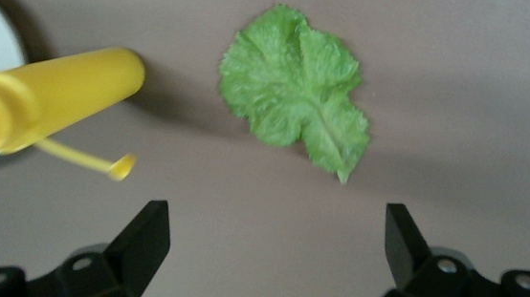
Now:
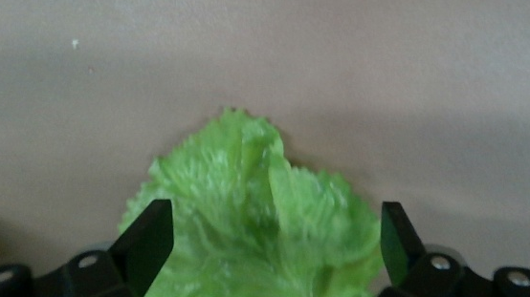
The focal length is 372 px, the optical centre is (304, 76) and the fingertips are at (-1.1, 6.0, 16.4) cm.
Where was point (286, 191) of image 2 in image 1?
[308, 43]
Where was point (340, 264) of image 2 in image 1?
[334, 82]
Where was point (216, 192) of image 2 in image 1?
[273, 45]
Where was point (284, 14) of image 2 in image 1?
out of view
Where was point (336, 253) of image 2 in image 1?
[332, 76]
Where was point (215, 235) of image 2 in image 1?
[271, 69]
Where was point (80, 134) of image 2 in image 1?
[197, 16]
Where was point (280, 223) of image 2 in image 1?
[304, 61]
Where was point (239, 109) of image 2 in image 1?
[283, 4]
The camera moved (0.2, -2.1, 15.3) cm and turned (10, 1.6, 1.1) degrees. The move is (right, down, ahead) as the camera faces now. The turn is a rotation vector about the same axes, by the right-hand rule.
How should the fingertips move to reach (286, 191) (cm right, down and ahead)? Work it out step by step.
Same point in image 1: (308, 43)
Lens distortion: small
Corrected for the turn = (308, 43) rotated by (-10, -1.6, -1.1) degrees = (298, 108)
Shift in y = 108 − 191 = -83 px
Pixels from centre = 108 − 76 = 32 px
Depth = (focal length × move down − pixels from centre × move ahead) ÷ shift = (372 × (-2.1) − 32 × 15.3) ÷ (-83) = (-781.2 − 489.6) ÷ (-83) = -1270.8 ÷ (-83) = 15.3 cm
Right of the camera = (x − centre x) × depth ÷ focal length = (286 − 304) × 15.3 ÷ 372 = -0.7 cm
Down from the camera = (y − centre y) × depth ÷ focal length = (191 − 76) × 15.3 ÷ 372 = 4.7 cm
Offset = (right, down, depth) − fingertips = (-0.7, 4.7, 15.3) − (-1.1, 6.0, 16.4) = (0.4, -1.3, -1.1) cm
Is that point where the fingertips would close? maybe
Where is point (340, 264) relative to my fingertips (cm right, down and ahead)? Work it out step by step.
Same point in image 1: (334, 82)
Lens distortion: small
Corrected for the turn = (334, 82) rotated by (-10, -1.6, -1.1) degrees = (325, 147)
Shift in y = 147 − 264 = -117 px
Pixels from centre = 147 − 76 = 71 px
Depth = (focal length × move down − pixels from centre × move ahead) ÷ shift = (372 × (-2.1) − 71 × 15.3) ÷ (-117) = (-781.2 − 1086.3) ÷ (-117) = -1867.5 ÷ (-117) = 16.0 cm
Right of the camera = (x − centre x) × depth ÷ focal length = (340 − 304) × 16.0 ÷ 372 = 1.5 cm
Down from the camera = (y − centre y) × depth ÷ focal length = (264 − 76) × 16.0 ÷ 372 = 8.1 cm
Offset = (right, down, depth) − fingertips = (1.5, 8.1, 16.0) − (-1.1, 6.0, 16.4) = (2.6, 2.1, -0.4) cm
Is that point where the fingertips would close? no
